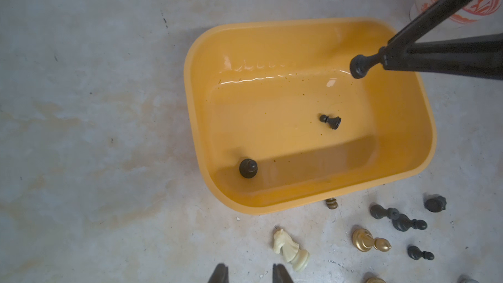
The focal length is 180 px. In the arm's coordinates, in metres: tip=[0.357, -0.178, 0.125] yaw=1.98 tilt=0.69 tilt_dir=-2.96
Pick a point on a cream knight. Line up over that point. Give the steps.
Cream knight: pixel (290, 249)
Spot straight below the gripper: (225, 234)
Gap right in the image ≈ 0.069 m
Gap up in the image ≈ -0.015 m
Image right, in the arm's axes = (cos(yaw), sin(yaw)) = (cos(1.98), sin(1.98)) = (-0.398, 0.917)
Image up, in the arm's axes = (-sin(yaw), cos(yaw)) = (-0.917, -0.398)
Move = gap right · image right + gap up · image up = 0.069 · (-0.398, 0.917) + (-0.015) · (-0.917, -0.398) = (-0.014, 0.069) m
Goal = tip + move = (0.357, -0.178) + (-0.014, 0.069) = (0.343, -0.109) m
Distance to move = √((-0.014)² + 0.069²) = 0.070 m
Lined up to begin with (within 0.02 m)? 0.070 ≥ 0.02, so no
